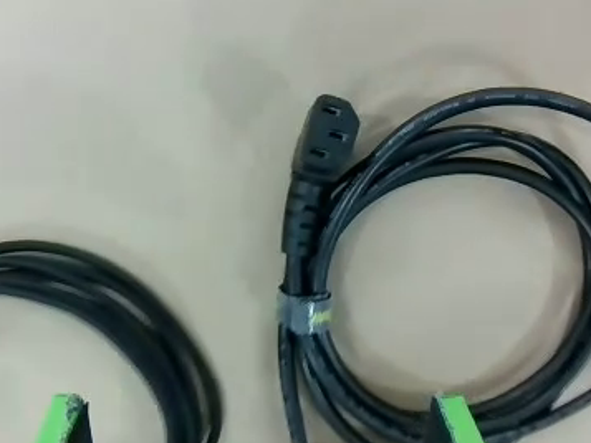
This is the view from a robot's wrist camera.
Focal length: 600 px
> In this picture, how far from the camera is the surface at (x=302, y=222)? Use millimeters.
206 millimeters or so.
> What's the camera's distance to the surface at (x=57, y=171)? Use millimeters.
It's 218 millimeters away.
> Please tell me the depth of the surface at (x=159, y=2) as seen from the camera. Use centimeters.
Roughly 21.0 centimeters from the viewpoint.
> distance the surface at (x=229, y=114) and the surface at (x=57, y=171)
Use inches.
Somewhere around 2.8 inches.
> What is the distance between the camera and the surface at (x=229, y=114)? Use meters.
It's roughly 0.219 meters from the lens.
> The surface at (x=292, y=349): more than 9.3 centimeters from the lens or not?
yep
